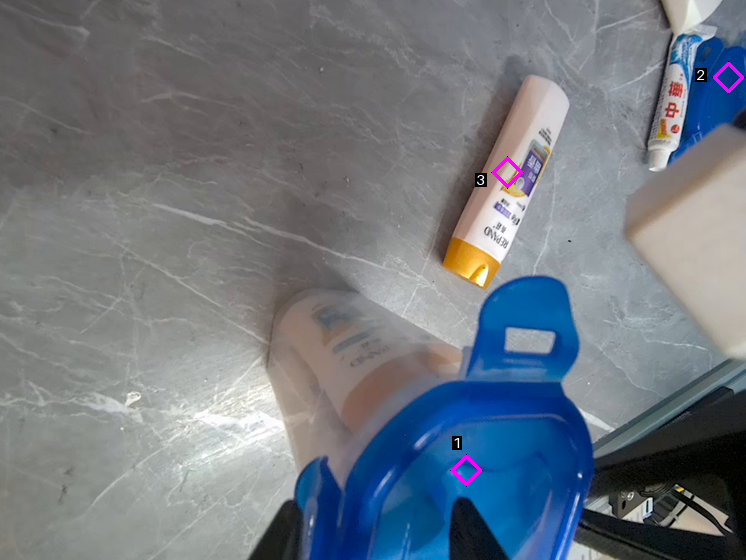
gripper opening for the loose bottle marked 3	3.5 cm
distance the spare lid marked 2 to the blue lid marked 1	40.4 cm
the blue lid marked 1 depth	9.8 cm
